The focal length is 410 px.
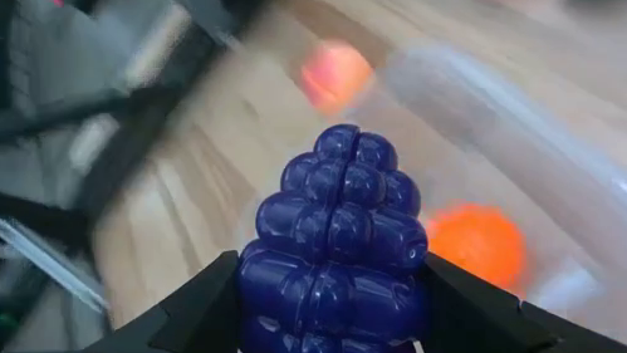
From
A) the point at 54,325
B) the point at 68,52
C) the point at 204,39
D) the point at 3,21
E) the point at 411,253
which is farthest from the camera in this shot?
the point at 3,21

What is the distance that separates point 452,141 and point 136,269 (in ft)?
1.134

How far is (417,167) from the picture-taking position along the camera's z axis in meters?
0.276

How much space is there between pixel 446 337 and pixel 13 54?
4657 millimetres

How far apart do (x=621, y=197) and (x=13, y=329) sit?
0.701m

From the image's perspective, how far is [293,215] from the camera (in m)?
0.087

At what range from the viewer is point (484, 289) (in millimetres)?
81

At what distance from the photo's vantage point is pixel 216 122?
16.70 inches

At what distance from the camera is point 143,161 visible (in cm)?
48.6

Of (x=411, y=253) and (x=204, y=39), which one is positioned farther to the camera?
(x=204, y=39)

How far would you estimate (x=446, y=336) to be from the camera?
0.084m

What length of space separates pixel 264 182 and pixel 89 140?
371 millimetres

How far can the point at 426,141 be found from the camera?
0.279m

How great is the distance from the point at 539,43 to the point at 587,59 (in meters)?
0.029

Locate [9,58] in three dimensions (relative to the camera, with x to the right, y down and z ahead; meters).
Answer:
(-2.801, -1.089, 3.598)

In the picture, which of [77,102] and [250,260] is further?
[77,102]

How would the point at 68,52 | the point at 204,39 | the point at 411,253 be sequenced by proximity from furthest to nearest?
the point at 68,52 → the point at 204,39 → the point at 411,253

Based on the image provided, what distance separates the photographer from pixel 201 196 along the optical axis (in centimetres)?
40.0

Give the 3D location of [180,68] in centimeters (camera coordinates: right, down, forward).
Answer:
(-14.8, -11.9, 44.8)

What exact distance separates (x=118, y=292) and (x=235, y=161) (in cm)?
20.7

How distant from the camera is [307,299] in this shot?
7.8 cm

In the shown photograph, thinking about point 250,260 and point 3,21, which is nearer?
point 250,260

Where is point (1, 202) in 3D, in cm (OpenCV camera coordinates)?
(-34.3, 2.9, 42.2)
